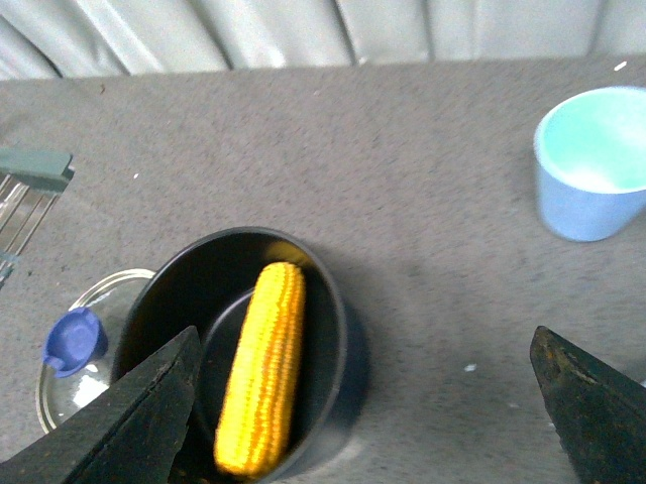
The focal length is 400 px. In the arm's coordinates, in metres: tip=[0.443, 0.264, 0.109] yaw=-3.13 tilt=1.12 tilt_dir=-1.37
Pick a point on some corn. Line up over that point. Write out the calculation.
Corn: pixel (252, 434)
Going straight down, the gripper lands at: (448, 439)
Error right in the image ≈ -0.120 m
Error up in the image ≈ 0.001 m
Image right, in the arm's axes = (cos(yaw), sin(yaw)) = (cos(-3.13), sin(-3.13)) = (-1.000, -0.012)
Image up, in the arm's axes = (-sin(yaw), cos(yaw)) = (0.012, -1.000)
Move = error right × image right + error up × image up = -0.120 × (-1.000, -0.012) + 0.001 × (0.012, -1.000) = (0.120, 0.000) m
Goal = tip + move = (0.443, 0.264) + (0.120, 0.000) = (0.563, 0.264) m
Length of the move = √(0.120² + 0.000²) = 0.120 m
Lined up already (within 0.02 m)? 0.120 ≥ 0.02, so no
